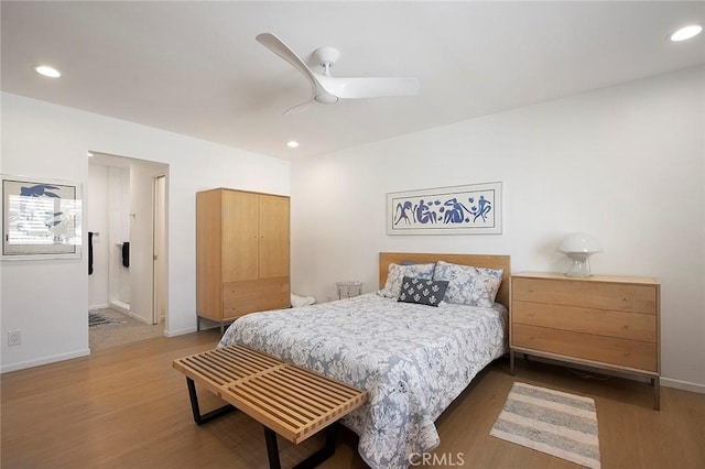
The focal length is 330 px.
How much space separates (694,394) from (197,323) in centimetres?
493

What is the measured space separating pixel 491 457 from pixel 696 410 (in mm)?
1686

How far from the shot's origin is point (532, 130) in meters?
3.24

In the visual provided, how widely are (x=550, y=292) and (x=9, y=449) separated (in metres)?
3.74

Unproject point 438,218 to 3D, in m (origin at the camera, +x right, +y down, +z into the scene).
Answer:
(1.00, -0.18, 3.82)

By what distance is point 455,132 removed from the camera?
3.72 m

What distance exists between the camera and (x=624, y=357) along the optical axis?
2.43 metres

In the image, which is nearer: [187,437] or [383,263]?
[187,437]

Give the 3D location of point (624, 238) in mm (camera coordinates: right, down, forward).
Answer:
(2290, 33, 2793)

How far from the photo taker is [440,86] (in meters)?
2.84

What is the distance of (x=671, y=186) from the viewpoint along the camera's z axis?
8.62ft

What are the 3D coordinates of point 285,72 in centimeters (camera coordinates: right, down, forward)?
(-52, -126, 257)

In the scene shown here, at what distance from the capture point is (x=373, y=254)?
14.5 feet

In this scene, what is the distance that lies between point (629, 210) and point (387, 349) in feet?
8.04

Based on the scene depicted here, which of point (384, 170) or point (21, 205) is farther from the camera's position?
point (384, 170)

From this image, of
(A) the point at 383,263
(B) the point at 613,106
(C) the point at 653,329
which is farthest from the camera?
(A) the point at 383,263

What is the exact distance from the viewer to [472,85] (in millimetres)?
2822

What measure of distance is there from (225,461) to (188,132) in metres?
3.59

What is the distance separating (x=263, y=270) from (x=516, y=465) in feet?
11.3

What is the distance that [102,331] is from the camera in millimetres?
4227

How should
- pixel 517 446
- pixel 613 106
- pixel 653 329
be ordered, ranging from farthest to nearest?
pixel 613 106
pixel 653 329
pixel 517 446

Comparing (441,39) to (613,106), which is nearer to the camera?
(441,39)

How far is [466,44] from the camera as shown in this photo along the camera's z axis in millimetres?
2234
